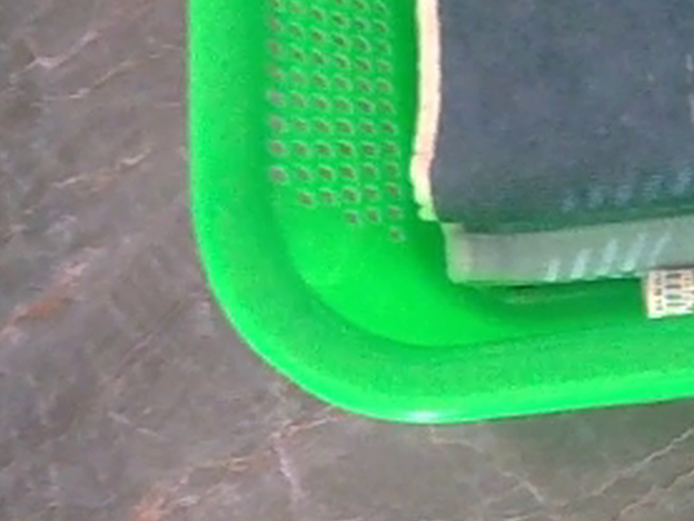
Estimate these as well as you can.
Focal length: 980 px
Query: Does the camera see the surface at [339, 482] from a shorter distance than the surface at [635, 194]?
Result: No.
Query: Estimate the distance from the camera to the surface at [580, 236].
Result: Around 0.280 metres.
Query: depth check: the surface at [597, 31] vs the surface at [229, 507], which is farther
Result: The surface at [229, 507].
Query: How far does the surface at [231, 46] lie from the point of view of this shot?
Result: Around 0.262 metres.
